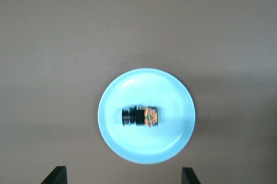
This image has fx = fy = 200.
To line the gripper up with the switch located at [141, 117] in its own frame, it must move 2.1 centimetres up.
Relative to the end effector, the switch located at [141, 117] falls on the right.
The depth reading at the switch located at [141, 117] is 36.0 centimetres.
